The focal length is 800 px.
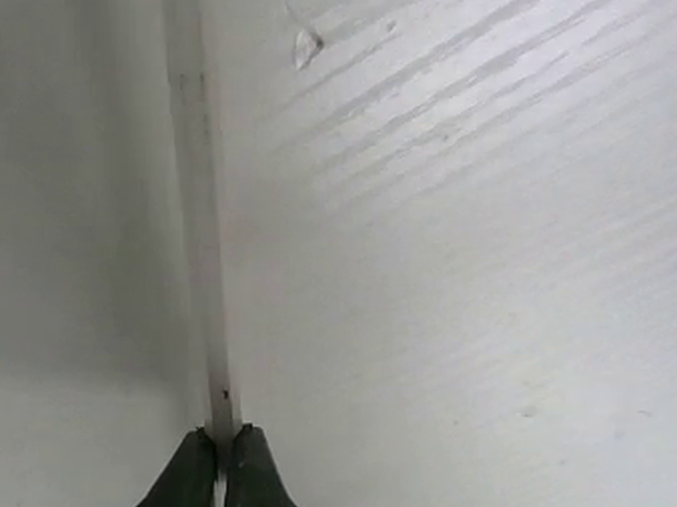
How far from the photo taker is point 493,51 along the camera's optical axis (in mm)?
138

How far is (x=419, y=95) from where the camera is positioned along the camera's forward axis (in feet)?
0.459

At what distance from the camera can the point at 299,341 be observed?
166mm

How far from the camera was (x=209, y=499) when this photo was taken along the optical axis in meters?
0.107

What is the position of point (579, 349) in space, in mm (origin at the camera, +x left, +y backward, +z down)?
(-53, -179, 22)

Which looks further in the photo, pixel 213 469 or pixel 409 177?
pixel 409 177

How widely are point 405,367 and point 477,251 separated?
0.031 meters

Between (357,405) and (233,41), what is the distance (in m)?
0.087

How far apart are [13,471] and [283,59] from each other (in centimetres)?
11.4

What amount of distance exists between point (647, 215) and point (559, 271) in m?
0.019

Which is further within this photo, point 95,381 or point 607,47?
point 95,381

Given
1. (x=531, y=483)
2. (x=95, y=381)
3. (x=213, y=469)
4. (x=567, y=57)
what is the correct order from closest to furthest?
1. (x=213, y=469)
2. (x=567, y=57)
3. (x=95, y=381)
4. (x=531, y=483)

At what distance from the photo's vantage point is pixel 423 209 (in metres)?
0.153

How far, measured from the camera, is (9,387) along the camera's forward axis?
6.31 inches

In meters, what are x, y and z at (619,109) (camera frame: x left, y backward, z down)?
(-0.049, -0.148, -0.025)

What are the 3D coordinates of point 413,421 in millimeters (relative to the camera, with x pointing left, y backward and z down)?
(-17, -185, 39)

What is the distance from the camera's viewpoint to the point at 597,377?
0.608 feet

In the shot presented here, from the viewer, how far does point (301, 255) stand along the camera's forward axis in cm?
15.4

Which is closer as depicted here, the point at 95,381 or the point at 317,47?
the point at 317,47

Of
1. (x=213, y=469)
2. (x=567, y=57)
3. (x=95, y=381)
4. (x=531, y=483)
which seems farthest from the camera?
(x=531, y=483)

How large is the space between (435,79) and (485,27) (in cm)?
1.1

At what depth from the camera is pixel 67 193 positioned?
0.455 ft
